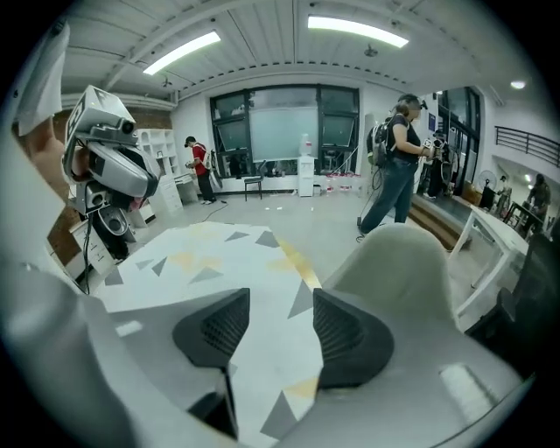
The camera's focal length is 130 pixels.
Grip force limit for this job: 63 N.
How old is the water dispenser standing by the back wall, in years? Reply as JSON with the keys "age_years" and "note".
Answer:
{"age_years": null, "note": "The age can't be told from a photo."}
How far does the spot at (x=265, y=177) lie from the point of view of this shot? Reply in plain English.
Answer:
Looks like 3.06 m.
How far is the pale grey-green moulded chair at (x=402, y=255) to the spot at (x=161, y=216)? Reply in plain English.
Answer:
Estimated: 3.68 m.
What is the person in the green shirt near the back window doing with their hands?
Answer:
The shirt is red, not green; they seem to be holding something.
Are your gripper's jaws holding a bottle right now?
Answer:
No, there is no bottle between the jaws.
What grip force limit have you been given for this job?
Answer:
63 N
